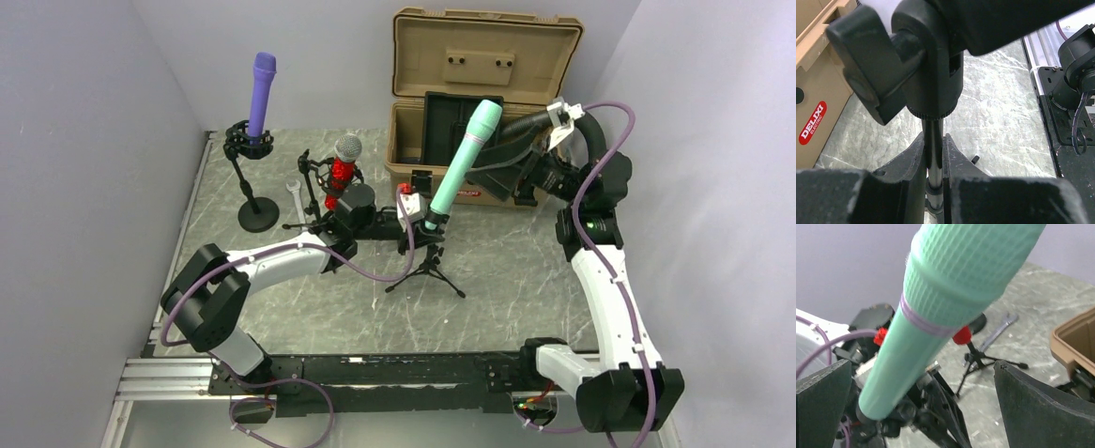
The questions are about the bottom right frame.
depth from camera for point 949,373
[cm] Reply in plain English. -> Point 949,373 sits about 69.3 cm away.
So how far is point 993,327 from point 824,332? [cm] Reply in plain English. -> Best guess: 49.4 cm.
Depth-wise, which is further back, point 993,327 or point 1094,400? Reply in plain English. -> Point 993,327 is deeper.
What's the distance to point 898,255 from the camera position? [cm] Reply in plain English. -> Close to 82.6 cm.
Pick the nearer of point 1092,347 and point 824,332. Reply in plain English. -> Point 824,332, by the look of it.
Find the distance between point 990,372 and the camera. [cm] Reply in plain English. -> Looks like 63.6 cm.
